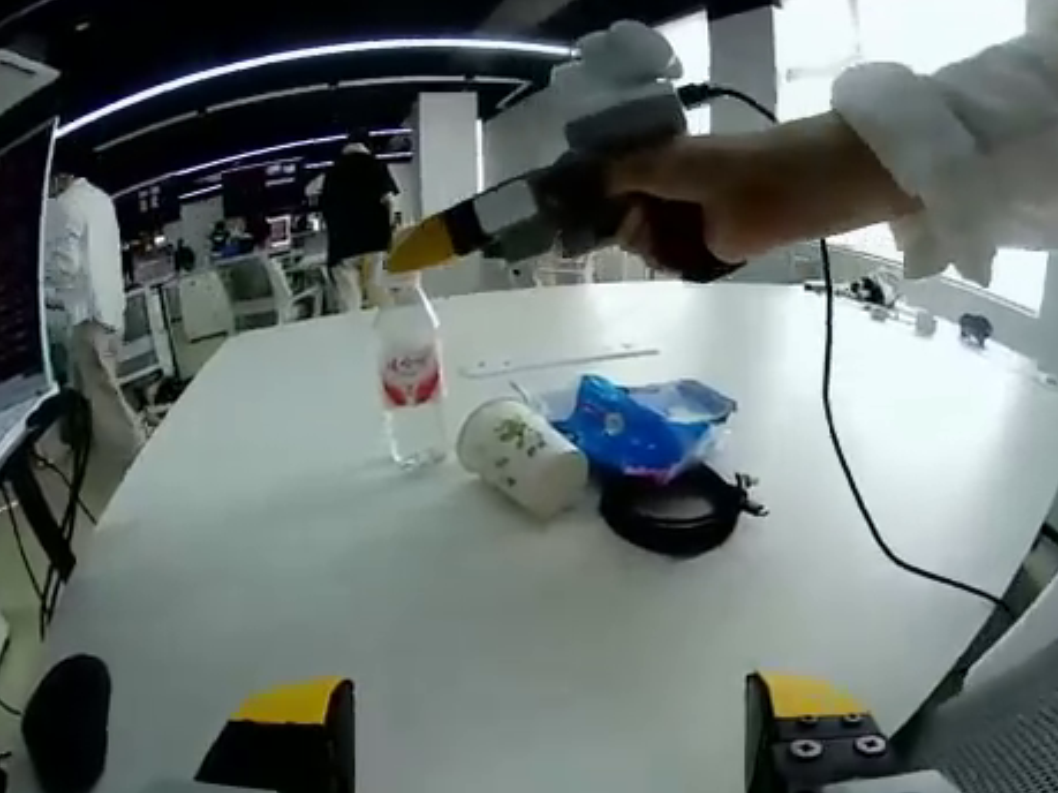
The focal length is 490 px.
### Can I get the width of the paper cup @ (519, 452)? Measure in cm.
Approximately 6.1 cm.

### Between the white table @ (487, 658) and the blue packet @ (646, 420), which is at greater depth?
The blue packet is the more distant one.

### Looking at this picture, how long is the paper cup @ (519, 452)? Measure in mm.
Looks like 105 mm.

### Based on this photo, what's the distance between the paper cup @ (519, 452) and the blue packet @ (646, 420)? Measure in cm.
roughly 11.8 cm

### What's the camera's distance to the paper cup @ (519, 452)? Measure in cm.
I'd estimate 33.6 cm.

